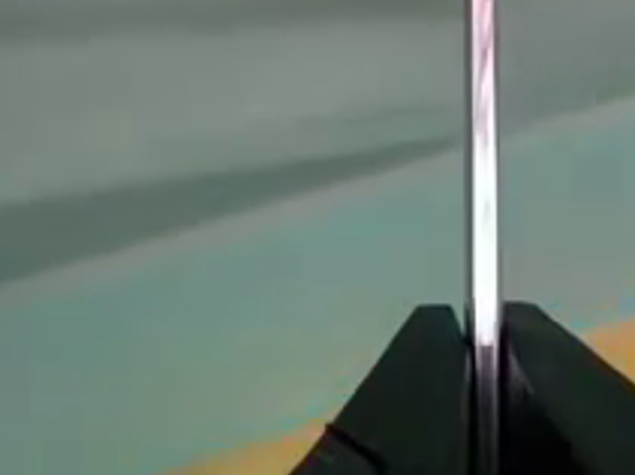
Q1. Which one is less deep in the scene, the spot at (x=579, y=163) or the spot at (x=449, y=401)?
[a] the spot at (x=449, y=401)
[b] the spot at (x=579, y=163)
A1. [a]

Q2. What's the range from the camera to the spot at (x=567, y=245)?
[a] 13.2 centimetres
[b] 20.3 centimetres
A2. [b]

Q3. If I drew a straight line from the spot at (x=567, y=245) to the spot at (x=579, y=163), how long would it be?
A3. 1.8 centimetres

